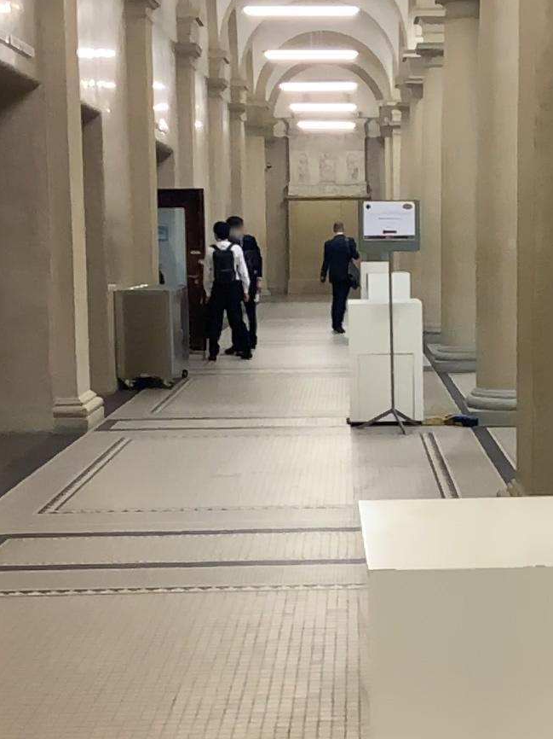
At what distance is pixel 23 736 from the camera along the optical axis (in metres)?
4.20

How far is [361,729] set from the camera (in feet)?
7.72

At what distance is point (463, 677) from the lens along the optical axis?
2243 mm

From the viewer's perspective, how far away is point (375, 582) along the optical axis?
230cm

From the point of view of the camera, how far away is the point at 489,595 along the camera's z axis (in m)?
2.23
